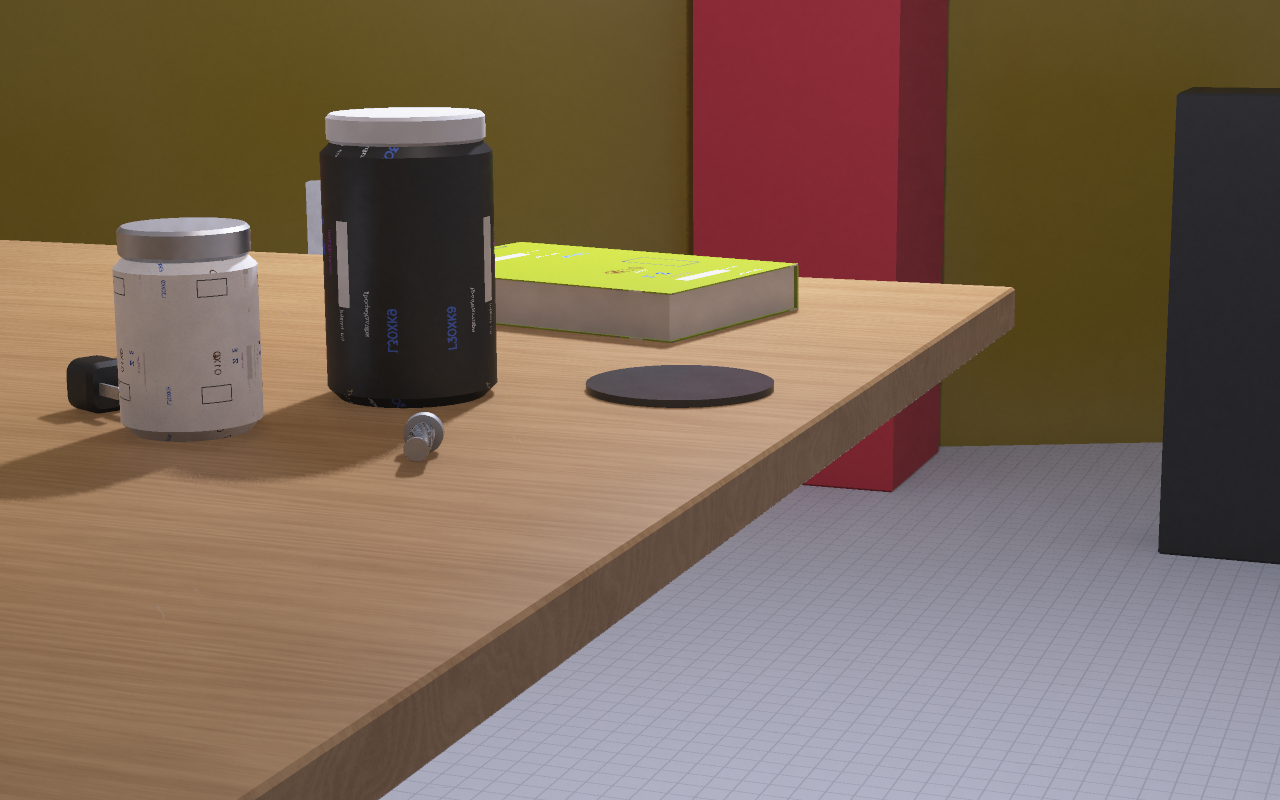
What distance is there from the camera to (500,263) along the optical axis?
1.443 meters

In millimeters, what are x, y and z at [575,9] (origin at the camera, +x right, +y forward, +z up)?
(-115, 3901, 697)

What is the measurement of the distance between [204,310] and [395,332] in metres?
0.113

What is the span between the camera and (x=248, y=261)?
1056 mm

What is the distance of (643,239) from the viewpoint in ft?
13.088

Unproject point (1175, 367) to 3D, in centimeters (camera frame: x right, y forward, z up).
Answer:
(80.5, 328.3, 4.9)

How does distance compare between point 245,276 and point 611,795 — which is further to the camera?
point 611,795

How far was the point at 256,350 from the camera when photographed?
1.063m

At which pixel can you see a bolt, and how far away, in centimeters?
[422, 436], 98.9 centimeters

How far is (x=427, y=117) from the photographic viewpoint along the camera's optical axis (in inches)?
43.24

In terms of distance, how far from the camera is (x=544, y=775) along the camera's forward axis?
96.51 inches

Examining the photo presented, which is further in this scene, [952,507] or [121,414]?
[952,507]

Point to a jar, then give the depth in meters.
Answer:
[187,329], 1.033 meters

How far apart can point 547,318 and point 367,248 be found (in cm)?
27.0

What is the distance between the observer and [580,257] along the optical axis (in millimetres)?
1470

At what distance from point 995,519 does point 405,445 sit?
2.671 metres

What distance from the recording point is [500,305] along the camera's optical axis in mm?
1381

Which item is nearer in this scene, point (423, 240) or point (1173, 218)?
point (423, 240)

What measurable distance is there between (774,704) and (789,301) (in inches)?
52.18
